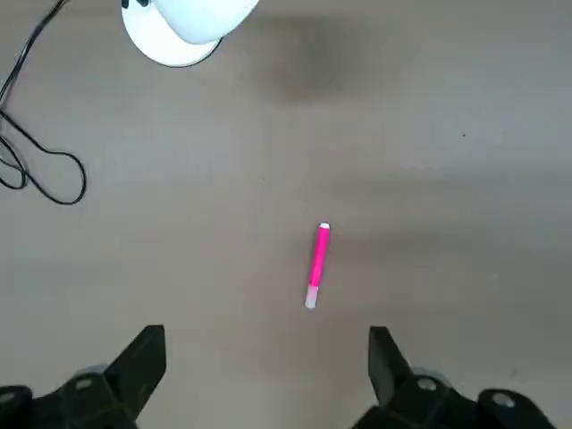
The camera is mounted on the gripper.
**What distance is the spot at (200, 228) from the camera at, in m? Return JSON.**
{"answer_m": 0.523}

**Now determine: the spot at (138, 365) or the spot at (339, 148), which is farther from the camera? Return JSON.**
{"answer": "spot at (339, 148)"}

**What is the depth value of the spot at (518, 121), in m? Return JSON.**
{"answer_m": 0.503}

